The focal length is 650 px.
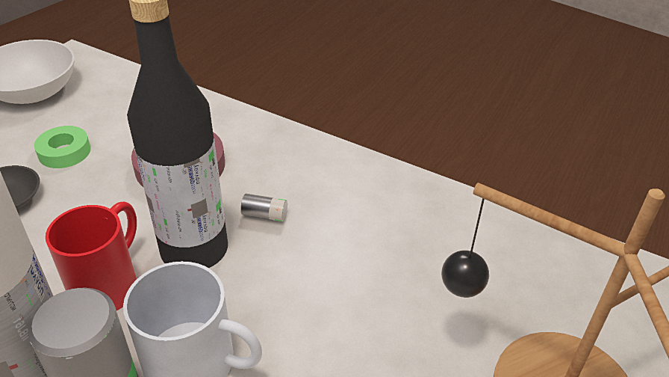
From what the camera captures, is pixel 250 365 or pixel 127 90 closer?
pixel 250 365

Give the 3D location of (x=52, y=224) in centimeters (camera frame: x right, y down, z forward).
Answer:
(-27.3, 3.5, 63.2)

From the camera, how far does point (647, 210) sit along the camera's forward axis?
1.440 feet

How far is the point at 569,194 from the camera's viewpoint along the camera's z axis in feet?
7.221

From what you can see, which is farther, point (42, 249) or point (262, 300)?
point (42, 249)

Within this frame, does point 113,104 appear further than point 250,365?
Yes

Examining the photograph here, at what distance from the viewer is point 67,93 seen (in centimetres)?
95.9

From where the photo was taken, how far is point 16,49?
3.211ft

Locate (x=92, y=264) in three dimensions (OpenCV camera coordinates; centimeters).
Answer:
(-22.8, 7.1, 61.4)

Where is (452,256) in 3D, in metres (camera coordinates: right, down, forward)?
(0.105, 0.060, 0.580)

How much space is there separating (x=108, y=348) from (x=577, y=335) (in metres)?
0.445

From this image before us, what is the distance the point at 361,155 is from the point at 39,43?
52.6 centimetres

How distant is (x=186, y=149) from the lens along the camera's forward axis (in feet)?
1.968

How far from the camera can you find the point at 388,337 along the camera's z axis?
64.8cm

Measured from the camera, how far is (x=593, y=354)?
2.037 ft

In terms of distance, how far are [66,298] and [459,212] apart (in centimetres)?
45.1

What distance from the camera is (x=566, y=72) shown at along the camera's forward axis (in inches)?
109.25

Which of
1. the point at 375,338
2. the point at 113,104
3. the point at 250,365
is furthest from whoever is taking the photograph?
the point at 113,104

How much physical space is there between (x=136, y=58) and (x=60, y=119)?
6.584 feet

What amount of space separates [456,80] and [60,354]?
7.905 ft

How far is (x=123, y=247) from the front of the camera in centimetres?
64.2

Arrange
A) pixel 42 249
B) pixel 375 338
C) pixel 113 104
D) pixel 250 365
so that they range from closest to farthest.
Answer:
1. pixel 250 365
2. pixel 375 338
3. pixel 42 249
4. pixel 113 104

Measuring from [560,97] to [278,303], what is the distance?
223.8 cm
